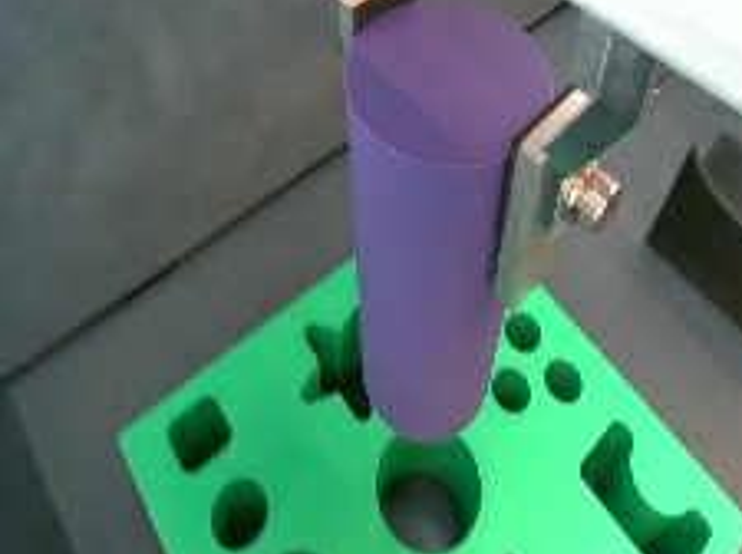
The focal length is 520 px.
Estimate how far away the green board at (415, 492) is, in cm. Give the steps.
Actual span ≈ 29.2 cm
Endpoints: (140, 492), (720, 492)
Span in the image = 720 - 140 = 580 px
Depth = focal length * actual span / span in the image = 520 * 29.2 / 580 = 26.2 cm
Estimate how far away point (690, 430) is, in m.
0.34
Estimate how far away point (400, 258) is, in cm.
13.6
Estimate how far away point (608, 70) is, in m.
0.10
